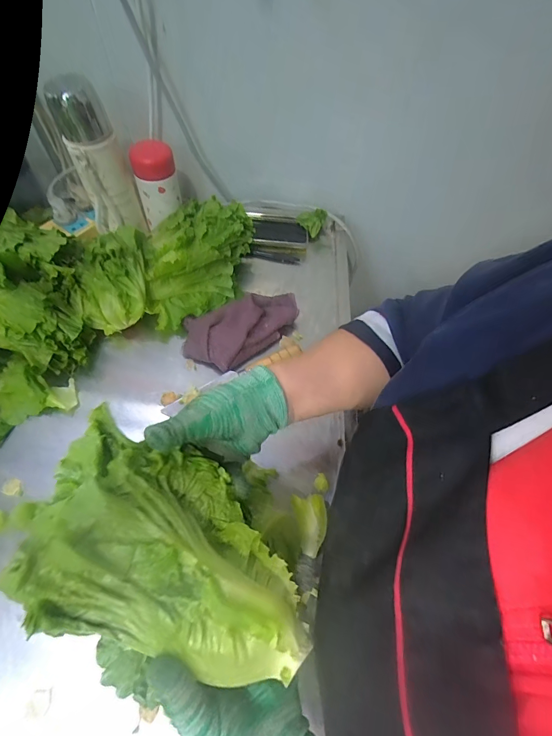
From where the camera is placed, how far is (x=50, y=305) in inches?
19.03

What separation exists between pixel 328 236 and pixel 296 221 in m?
0.07

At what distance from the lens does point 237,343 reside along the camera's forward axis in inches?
20.62

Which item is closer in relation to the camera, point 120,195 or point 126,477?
point 126,477

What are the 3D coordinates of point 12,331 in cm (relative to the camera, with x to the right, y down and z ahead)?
(-35.2, -5.1, 48.0)

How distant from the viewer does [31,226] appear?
521mm

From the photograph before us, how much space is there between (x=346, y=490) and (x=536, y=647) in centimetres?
13.4

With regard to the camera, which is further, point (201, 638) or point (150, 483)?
point (150, 483)

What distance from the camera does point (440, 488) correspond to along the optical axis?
0.710 ft

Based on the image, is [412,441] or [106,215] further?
[106,215]

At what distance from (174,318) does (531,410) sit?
1.521 feet

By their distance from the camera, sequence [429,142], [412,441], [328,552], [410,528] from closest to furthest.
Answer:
[410,528] → [412,441] → [328,552] → [429,142]

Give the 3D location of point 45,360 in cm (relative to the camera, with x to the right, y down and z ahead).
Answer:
(-30.2, -1.2, 47.3)

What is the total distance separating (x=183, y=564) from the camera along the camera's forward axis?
0.763 feet

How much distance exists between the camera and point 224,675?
0.748ft

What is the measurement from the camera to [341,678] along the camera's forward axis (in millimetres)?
235

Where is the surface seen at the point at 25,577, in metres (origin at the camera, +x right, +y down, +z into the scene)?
(-0.138, 0.114, 0.207)

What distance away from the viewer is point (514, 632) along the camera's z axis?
17.5cm

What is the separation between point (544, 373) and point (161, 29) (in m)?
0.62

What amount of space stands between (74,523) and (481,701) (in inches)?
8.69

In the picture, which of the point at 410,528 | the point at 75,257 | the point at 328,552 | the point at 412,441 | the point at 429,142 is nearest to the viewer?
the point at 410,528

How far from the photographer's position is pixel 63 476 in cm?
25.8

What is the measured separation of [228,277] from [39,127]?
1.372 ft
